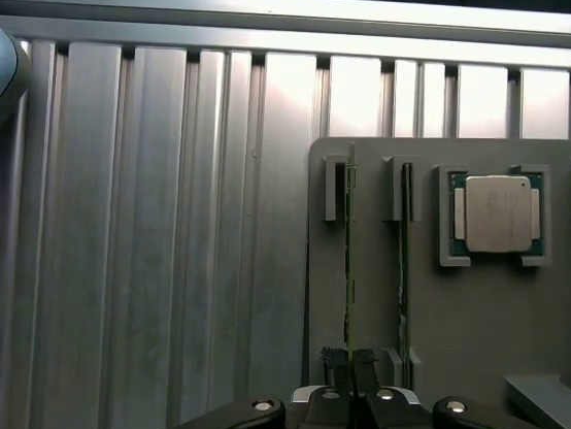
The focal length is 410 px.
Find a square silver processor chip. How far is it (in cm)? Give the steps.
Location: (498, 199)
Endpoints: (500, 175), (500, 252)
Apparent span = 252 - 175 = 77 px
Real span ≈ 4.3 cm
Distance = focal length * real span / apparent span = 410 * 4.3 / 77 = 22.9 cm
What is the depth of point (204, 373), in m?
0.239
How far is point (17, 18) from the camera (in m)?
0.243
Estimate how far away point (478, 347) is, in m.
0.238
